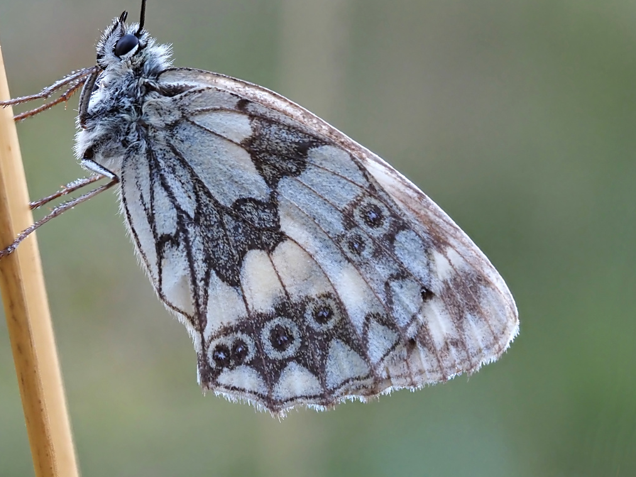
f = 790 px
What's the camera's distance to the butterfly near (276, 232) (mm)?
47
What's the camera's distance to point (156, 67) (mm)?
49
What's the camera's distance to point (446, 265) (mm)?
45
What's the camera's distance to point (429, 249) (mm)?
45
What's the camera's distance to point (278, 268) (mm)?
47
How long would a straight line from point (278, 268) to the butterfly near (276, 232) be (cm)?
0.2
